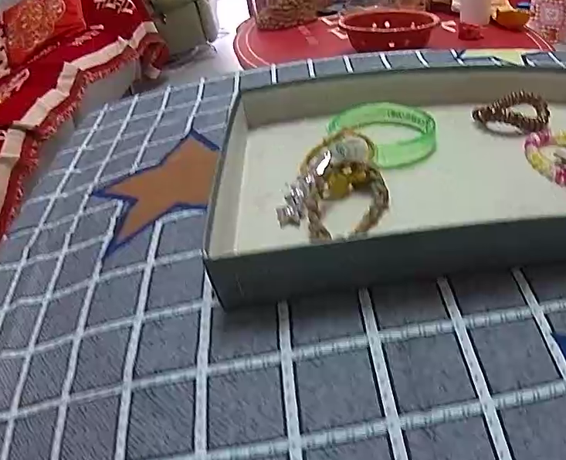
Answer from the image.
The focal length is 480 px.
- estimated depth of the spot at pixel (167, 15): 89.1 in
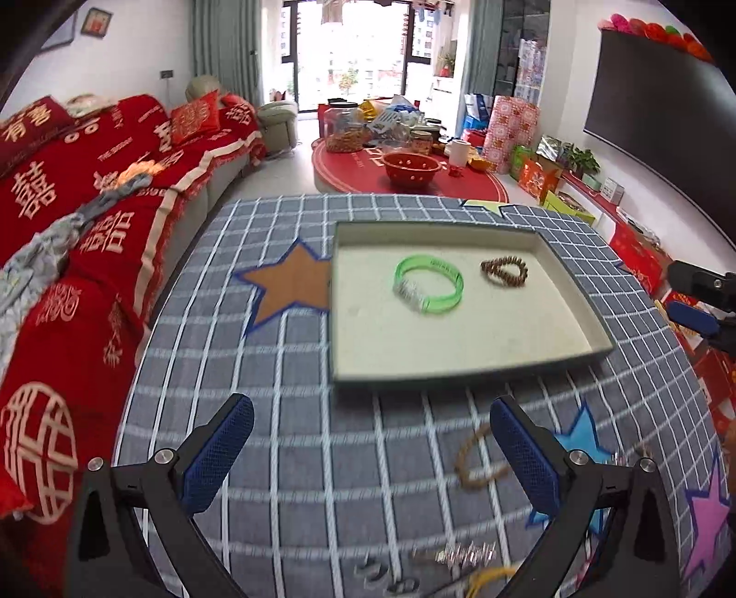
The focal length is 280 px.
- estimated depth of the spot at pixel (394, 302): 11.3 in
